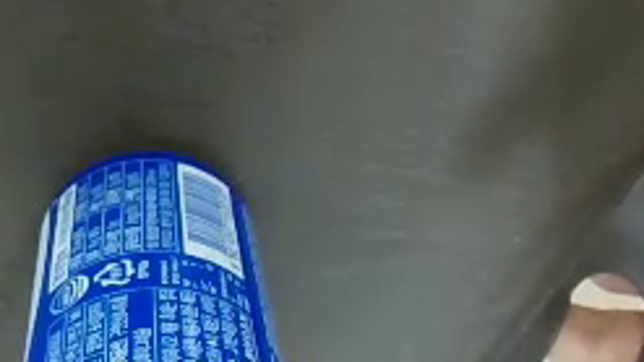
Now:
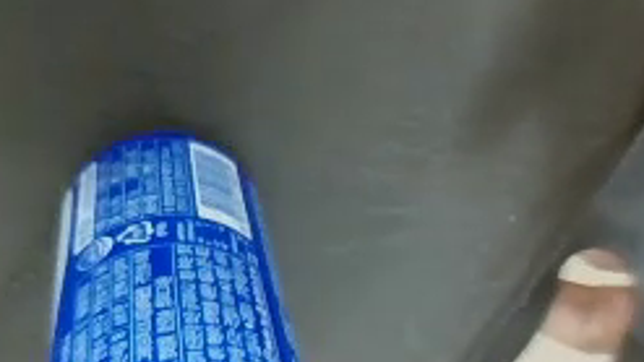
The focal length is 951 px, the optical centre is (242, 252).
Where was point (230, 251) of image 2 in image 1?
[219, 295]
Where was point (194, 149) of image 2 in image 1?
[182, 172]
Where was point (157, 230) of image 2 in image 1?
[138, 270]
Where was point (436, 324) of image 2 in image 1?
[436, 350]
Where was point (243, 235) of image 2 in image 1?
[234, 274]
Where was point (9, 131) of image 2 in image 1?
out of view
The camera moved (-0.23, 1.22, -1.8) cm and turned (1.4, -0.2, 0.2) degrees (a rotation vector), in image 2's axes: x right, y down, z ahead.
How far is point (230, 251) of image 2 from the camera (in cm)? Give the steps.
Match in image 1: (219, 295)
Lens distortion: small
Without the rotation = (219, 295) rotated by (-1.4, 0.2, -0.2) degrees = (222, 318)
Disparity in y = 318 − 251 = 67 px
Pixels from centre = 318 − 252 = 66 px
Depth = (focal length × move down − pixels from centre × move ahead) / disparity = (951 × 1.22 − 66 × (-1.8)) / 67 = (1160.22 − (-118.8)) / 67 = 1279.02 / 67 = 19.1 cm
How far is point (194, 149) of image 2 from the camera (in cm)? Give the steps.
Match in image 1: (182, 172)
Lens distortion: small
Without the rotation = (182, 172) rotated by (-1.4, 0.2, -0.2) degrees = (185, 196)
Disparity in y = 196 − 149 = 47 px
Pixels from centre = 196 − 252 = -56 px
Depth = (focal length × move down − pixels from centre × move ahead) / disparity = (951 × 1.22 − (-56) × (-1.8)) / 47 = (1160.22 − 100.8) / 47 = 1059.42 / 47 = 22.5 cm
